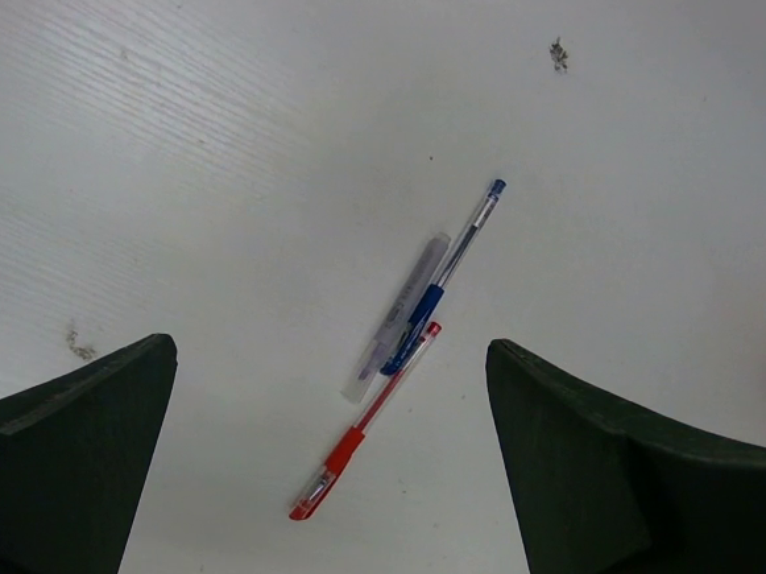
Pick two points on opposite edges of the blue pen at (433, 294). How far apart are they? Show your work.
Physical size ≈ 14.7 cm
Edge pixels: (387, 374), (499, 180)
Apparent size = √((499 - 387)² + (374 - 180)²) = 224 px
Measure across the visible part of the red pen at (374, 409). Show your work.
Physical size ≈ 14.8 cm
Edge pixels: (295, 518), (438, 323)
Apparent size = √((438 - 295)² + (518 - 323)²) = 242 px
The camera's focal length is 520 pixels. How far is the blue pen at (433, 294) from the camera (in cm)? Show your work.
Depth = focal length · physical size / apparent size = 520 · 14.7 / 224 = 34.1 cm
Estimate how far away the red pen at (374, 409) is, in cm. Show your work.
Depth = focal length · physical size / apparent size = 520 · 14.8 / 242 = 31.8 cm
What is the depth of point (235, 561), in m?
0.30
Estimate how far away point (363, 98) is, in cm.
31.1
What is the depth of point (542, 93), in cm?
35.0
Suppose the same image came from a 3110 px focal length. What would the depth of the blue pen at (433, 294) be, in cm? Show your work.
Depth = focal length · physical size / apparent size = 3110 · 14.7 / 224 = 204.1 cm
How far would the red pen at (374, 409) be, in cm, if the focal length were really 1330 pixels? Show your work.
Depth = focal length · physical size / apparent size = 1330 · 14.8 / 242 = 81.3 cm
